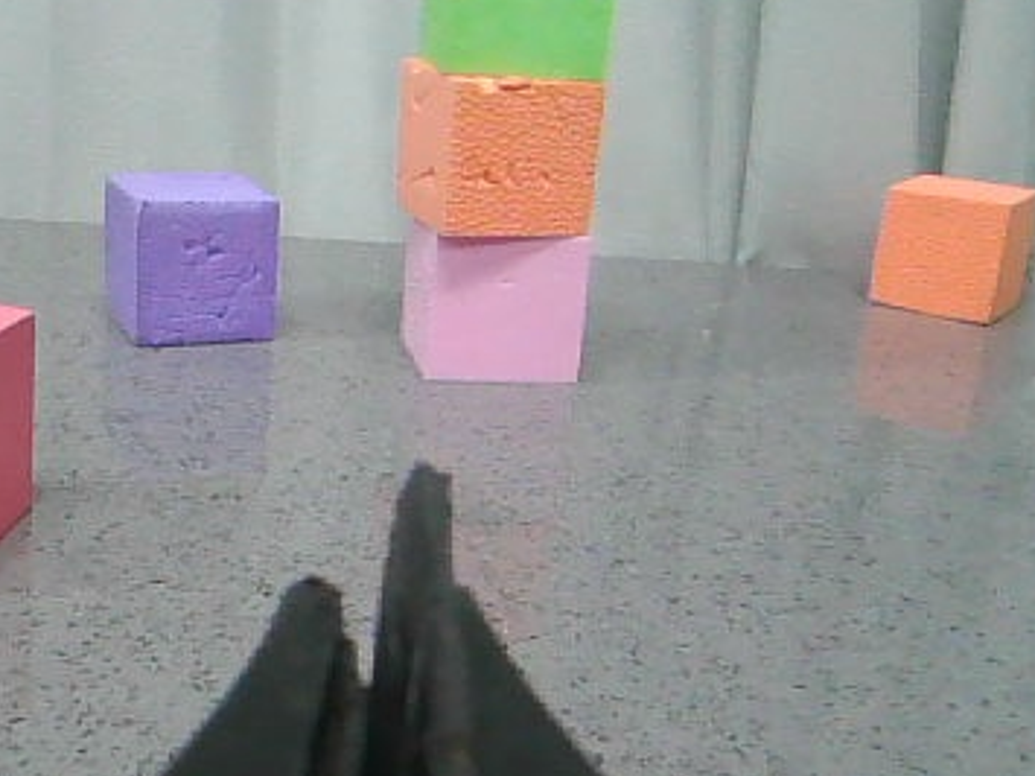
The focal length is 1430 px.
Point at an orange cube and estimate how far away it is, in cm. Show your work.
Location: (957, 234)
Edges: (880, 237), (1027, 258)
Size in the image = sqrt((1027 - 880)**2 + (258 - 237)**2) = 148 px
Actual size ~ 7.3 cm
Distance from the camera = focal length * actual size / size in the image = 1430 * 7.3 / 148 = 70.5 cm
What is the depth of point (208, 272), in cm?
57.5
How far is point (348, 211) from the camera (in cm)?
79.1
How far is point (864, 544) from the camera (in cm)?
43.6
